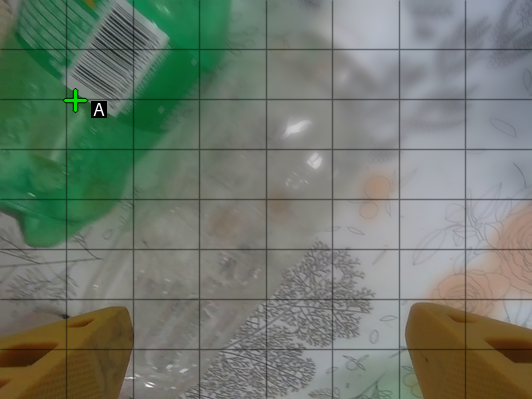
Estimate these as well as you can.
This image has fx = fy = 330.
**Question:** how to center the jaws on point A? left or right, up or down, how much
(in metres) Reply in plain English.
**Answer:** 0.060 m left and 0.056 m up, roughly.

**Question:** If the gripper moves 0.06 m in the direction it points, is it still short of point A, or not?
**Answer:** No.

